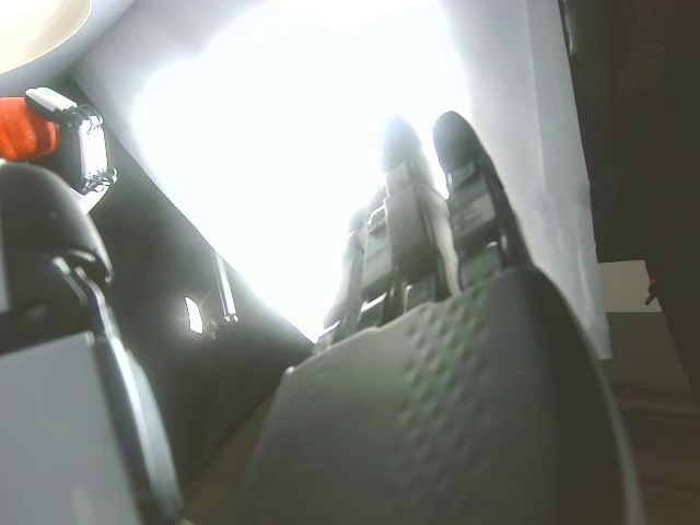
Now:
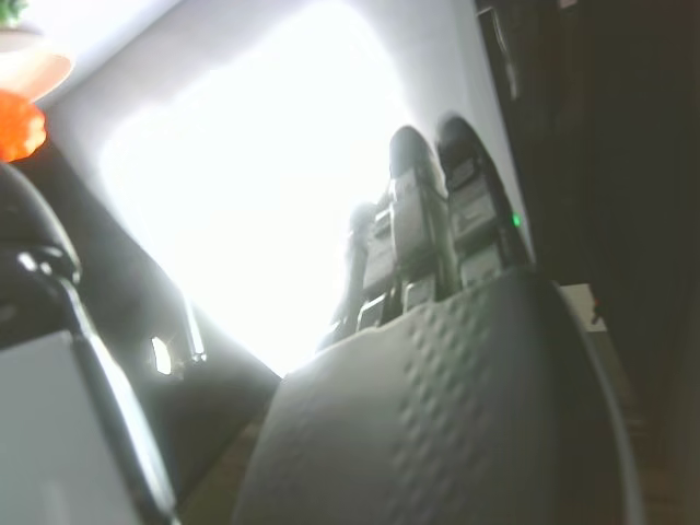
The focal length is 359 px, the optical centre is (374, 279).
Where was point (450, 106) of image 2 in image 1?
[505, 47]
